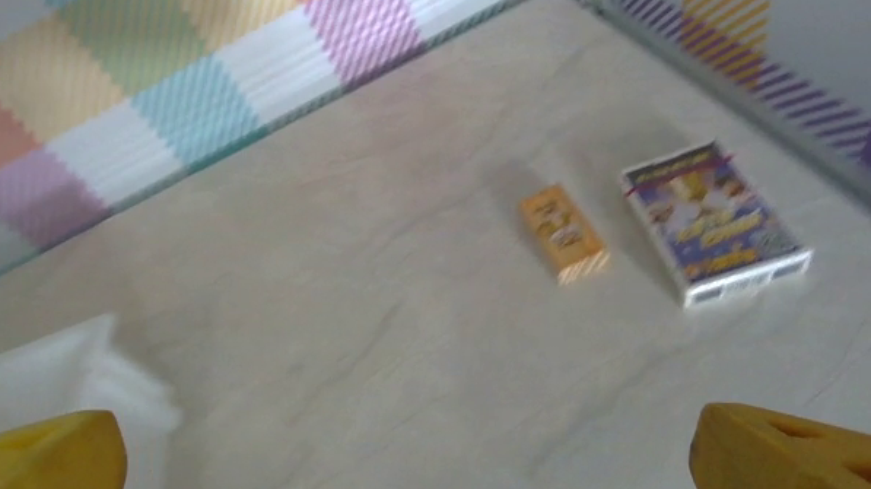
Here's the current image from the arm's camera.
To centre the printed card box at pixel 717,221 in the shot, which way should the camera pan, right or left?
[1] right
[2] left
1

If the wrist turned the camera toward the printed card box at pixel 717,221, would it be turning right or left?
[1] right
[2] left
1

